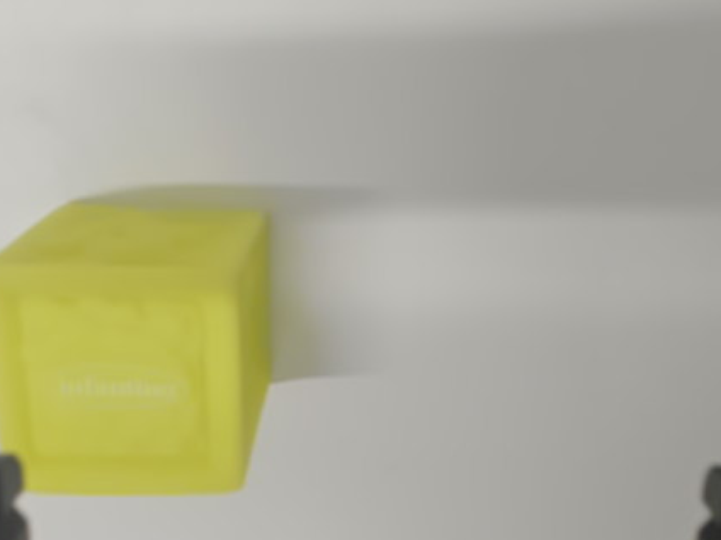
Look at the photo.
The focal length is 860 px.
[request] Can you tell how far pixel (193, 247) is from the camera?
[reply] around 20.3 centimeters
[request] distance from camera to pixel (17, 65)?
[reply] around 22.3 centimeters
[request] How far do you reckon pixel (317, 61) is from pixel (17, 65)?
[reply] around 7.7 centimeters
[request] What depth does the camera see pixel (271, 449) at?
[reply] around 25.6 centimeters
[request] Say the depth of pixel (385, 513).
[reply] around 26.2 centimeters
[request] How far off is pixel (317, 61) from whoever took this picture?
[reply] around 22.1 centimeters
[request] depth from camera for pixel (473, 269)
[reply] around 23.8 centimeters
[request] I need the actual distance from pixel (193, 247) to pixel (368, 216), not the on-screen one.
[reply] around 5.3 centimeters
